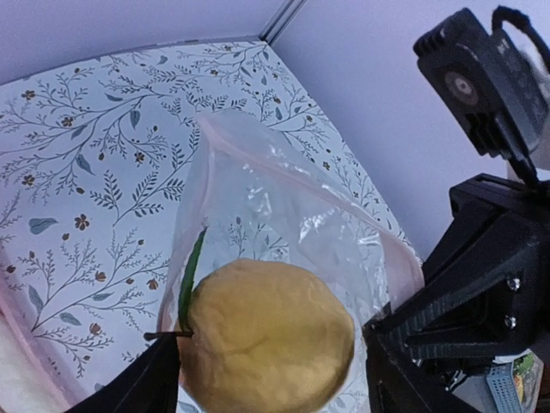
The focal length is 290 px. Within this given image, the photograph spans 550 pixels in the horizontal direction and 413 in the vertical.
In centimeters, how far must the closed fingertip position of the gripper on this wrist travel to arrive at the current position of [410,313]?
5.3

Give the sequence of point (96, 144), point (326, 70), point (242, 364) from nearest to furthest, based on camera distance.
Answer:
point (242, 364) < point (96, 144) < point (326, 70)

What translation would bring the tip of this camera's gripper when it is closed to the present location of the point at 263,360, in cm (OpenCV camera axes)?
(-0.3, -0.3, -1.2)

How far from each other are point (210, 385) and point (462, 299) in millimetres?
94

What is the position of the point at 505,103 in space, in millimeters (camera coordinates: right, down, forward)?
(75, -32, 70)

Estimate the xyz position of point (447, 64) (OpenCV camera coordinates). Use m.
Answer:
(0.060, -0.047, 0.080)

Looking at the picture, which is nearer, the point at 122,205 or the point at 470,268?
the point at 470,268

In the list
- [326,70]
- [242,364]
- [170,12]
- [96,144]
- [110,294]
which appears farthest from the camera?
[326,70]

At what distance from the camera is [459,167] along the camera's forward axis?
0.503 m

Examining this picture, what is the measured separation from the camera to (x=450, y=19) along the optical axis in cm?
7.0

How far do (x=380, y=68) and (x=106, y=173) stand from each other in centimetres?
52.3

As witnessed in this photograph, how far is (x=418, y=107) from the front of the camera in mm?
510

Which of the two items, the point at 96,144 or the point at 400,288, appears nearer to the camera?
the point at 400,288

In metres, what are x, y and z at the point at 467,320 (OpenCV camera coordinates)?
(0.090, 0.054, 0.107)

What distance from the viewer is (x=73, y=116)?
11.65 inches

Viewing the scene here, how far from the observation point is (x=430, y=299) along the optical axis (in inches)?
3.72

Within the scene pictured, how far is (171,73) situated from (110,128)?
0.484ft

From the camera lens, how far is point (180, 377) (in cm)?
8.9

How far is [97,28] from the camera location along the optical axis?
0.318 metres

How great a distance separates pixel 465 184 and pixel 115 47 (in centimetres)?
49.4

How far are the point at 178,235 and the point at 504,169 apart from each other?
22.54 inches

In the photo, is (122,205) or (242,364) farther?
(122,205)

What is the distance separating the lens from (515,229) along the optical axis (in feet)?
0.274

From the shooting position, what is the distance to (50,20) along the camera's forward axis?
246 mm

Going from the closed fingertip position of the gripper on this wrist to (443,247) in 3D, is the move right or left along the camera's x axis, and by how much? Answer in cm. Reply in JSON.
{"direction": "right", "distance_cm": 7.2}

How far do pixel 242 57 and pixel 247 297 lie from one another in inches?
21.12

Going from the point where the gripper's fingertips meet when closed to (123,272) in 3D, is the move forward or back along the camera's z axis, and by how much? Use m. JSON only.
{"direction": "forward", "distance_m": 0.174}
